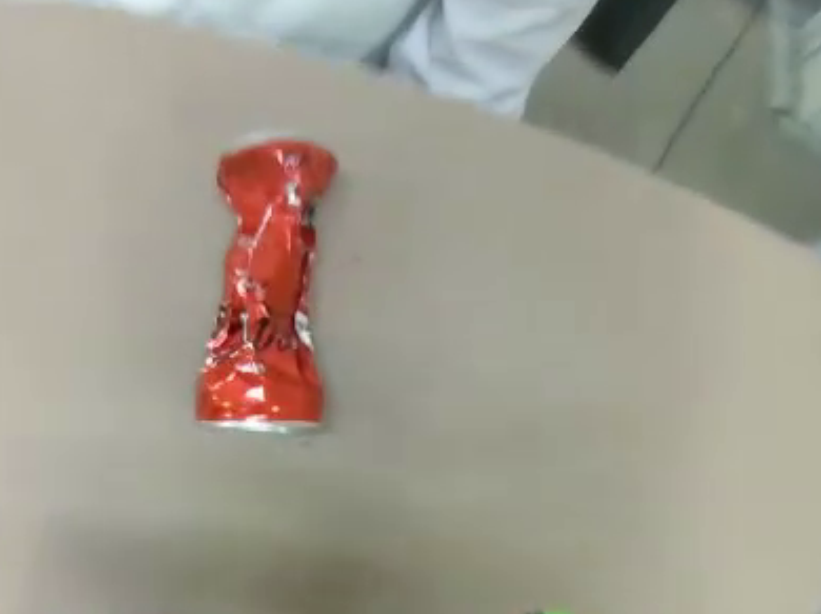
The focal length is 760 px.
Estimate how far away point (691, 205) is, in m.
0.357
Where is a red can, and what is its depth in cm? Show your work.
Position in the image: (266, 284)
Endpoints: (258, 430), (273, 140)
Apparent span = √((273 - 258)² + (430 - 140)²) = 290 px
True span ≈ 11.5 cm
Distance from the camera = focal length × true span / apparent span = 760 × 11.5 / 290 = 30.1 cm
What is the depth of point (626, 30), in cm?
58.4
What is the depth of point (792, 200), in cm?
126.6
